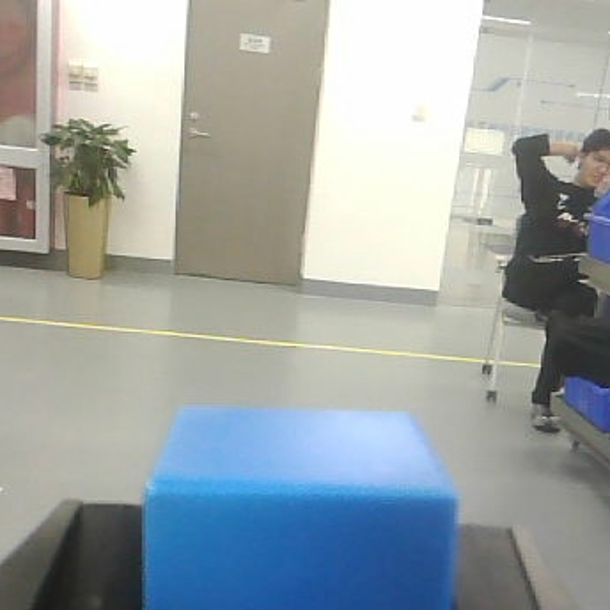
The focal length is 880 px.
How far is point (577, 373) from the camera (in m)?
2.924
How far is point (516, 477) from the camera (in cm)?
301.3
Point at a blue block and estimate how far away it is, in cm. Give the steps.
Position in the image: (302, 527)
Edges: (144, 584), (452, 593)
Span in pixels = sqrt((452 - 144)^2 + (593 - 584)^2) = 308 px
Real span: about 3.2 cm
Depth = focal length * real span / span in pixels = 880 * 3.2 / 308 = 9.1 cm
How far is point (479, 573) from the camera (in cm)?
10.1
